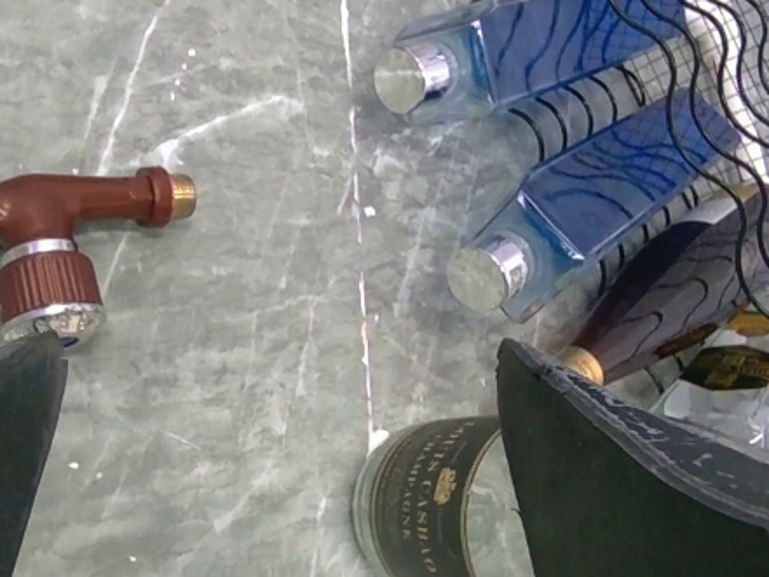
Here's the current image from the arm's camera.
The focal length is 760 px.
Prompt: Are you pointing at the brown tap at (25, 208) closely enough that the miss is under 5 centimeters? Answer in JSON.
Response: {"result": false}

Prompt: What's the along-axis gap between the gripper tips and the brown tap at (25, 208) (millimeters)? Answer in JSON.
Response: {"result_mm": 119}

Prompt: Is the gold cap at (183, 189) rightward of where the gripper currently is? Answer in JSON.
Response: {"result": false}

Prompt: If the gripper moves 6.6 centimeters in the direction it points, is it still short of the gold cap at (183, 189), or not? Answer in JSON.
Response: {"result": true}

